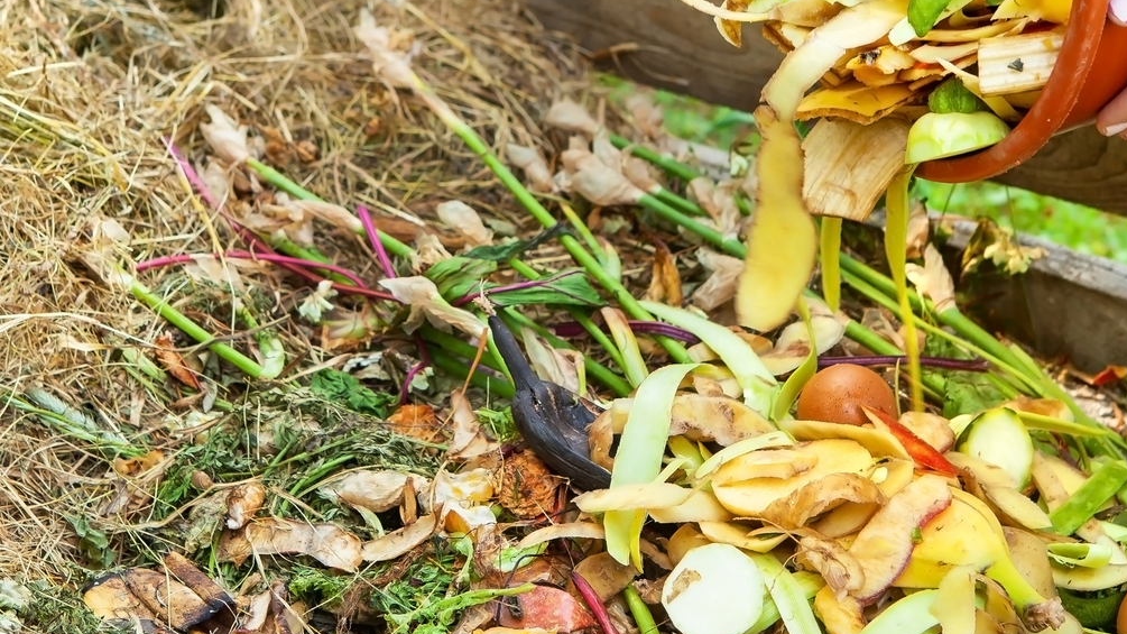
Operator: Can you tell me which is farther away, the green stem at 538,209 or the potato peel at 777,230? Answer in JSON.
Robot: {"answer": "green stem"}
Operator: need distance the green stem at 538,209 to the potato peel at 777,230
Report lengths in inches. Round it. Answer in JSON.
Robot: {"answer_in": 7}
